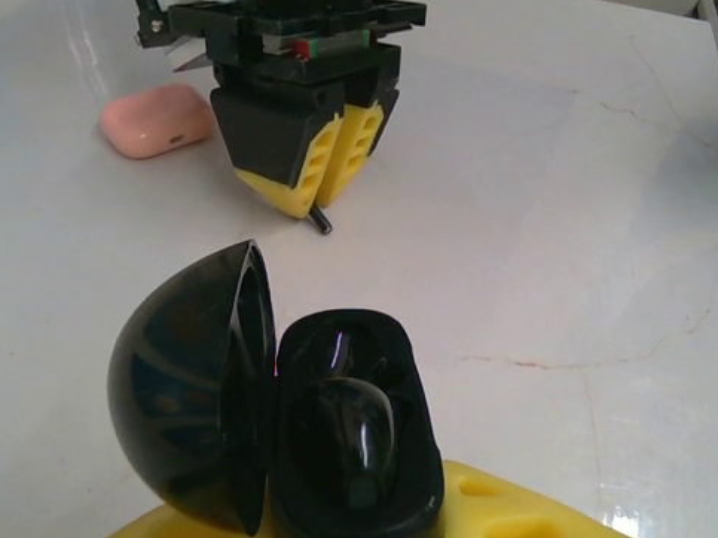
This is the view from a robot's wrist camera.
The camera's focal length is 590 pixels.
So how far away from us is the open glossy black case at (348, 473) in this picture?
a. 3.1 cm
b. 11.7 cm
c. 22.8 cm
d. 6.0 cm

d. 6.0 cm

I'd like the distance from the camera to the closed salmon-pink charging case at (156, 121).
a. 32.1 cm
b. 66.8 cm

a. 32.1 cm

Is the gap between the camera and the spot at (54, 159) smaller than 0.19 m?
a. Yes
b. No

b. No

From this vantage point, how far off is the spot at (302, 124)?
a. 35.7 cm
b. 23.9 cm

b. 23.9 cm

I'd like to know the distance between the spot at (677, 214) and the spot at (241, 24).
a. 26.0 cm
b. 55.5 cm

a. 26.0 cm

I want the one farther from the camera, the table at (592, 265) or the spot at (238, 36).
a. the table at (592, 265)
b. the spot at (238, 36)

a. the table at (592, 265)

